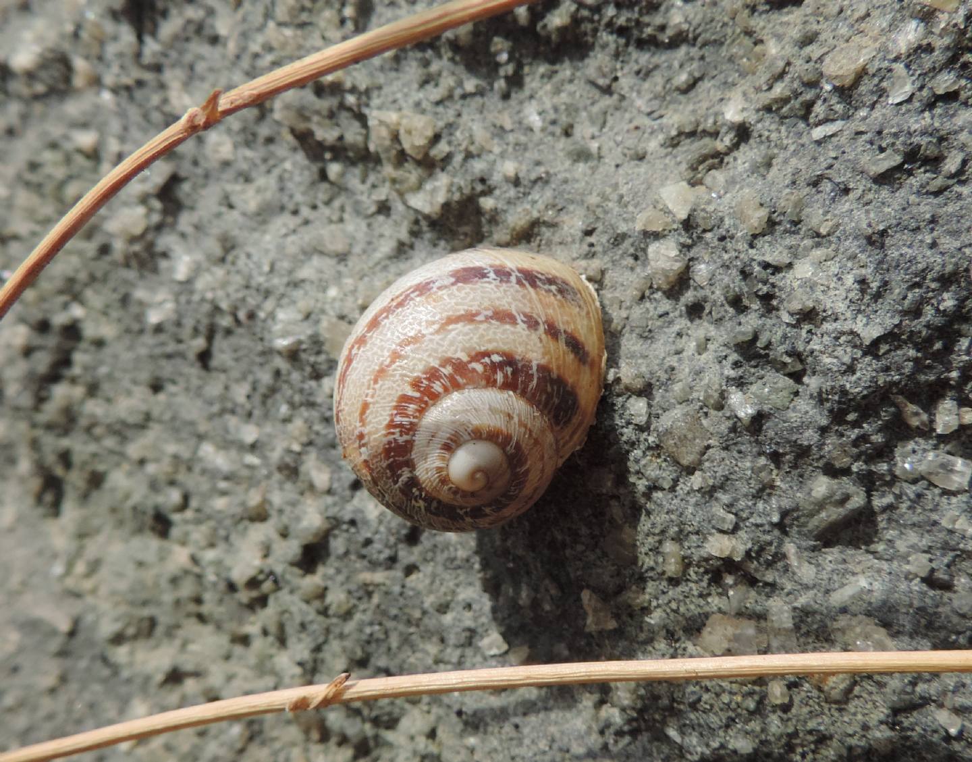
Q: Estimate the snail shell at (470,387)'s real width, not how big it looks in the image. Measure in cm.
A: About 2.8 cm.
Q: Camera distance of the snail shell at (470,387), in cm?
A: About 10.1 cm.
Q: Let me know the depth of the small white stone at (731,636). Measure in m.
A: About 0.102 m.
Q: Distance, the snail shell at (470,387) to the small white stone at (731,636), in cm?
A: About 3.4 cm.
